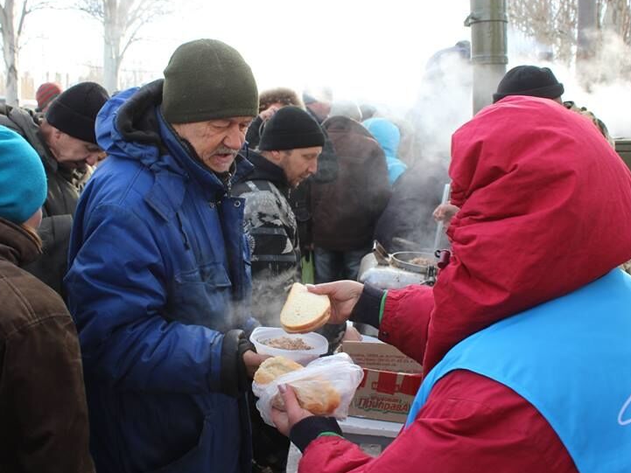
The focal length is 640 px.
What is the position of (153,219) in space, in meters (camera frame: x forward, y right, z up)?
(2.03, -0.52, 0.06)

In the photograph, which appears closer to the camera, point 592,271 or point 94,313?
point 592,271

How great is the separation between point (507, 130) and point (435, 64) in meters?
6.63

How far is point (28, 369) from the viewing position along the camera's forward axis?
1.69 metres

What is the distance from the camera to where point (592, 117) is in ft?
12.3

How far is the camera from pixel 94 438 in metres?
2.25

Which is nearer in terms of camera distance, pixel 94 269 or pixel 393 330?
pixel 94 269

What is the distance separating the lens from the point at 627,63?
713 inches

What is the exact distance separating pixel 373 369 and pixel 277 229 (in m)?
0.89

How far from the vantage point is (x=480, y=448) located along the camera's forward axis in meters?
1.15

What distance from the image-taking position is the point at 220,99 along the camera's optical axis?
86.8 inches

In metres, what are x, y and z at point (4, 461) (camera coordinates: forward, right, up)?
(1.79, -0.87, -0.63)

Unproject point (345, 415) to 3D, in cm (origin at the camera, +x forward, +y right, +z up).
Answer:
(201, 9, -56)

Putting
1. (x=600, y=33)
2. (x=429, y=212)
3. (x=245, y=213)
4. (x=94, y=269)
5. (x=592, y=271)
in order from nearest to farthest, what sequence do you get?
(x=592, y=271) → (x=94, y=269) → (x=245, y=213) → (x=429, y=212) → (x=600, y=33)

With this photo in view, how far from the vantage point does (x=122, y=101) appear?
92.0 inches

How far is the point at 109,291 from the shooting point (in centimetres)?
195

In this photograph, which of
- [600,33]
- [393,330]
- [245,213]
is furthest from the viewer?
[600,33]

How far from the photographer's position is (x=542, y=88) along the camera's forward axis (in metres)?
4.05

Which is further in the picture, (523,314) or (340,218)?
(340,218)

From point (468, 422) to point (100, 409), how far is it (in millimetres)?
1477

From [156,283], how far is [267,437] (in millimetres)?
1233

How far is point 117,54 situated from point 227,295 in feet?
71.9

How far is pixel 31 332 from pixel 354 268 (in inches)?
163
